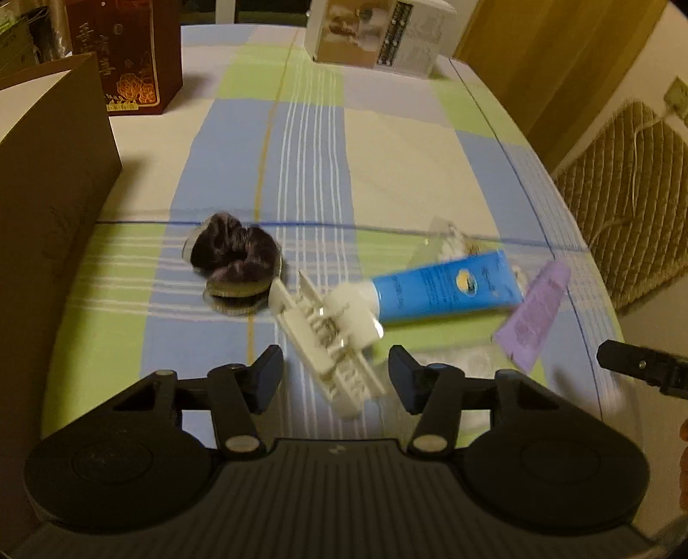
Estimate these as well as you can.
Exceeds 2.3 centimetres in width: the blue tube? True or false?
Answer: True.
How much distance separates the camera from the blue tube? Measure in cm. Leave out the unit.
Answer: 20.2
